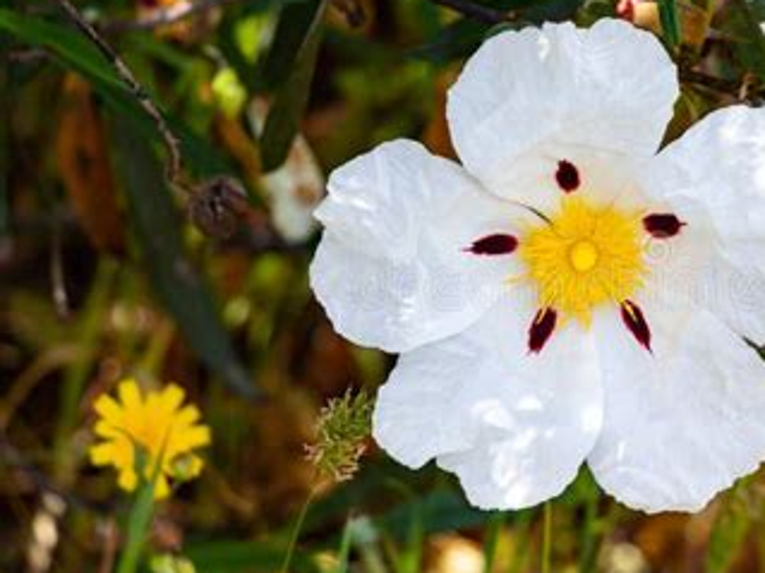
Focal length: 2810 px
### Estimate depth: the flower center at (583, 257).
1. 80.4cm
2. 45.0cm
2

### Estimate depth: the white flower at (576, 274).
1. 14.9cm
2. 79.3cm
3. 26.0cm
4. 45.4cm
4

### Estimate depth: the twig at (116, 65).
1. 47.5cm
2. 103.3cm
1

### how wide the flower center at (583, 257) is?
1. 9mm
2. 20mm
2

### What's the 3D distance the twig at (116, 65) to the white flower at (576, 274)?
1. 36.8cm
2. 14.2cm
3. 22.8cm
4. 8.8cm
4

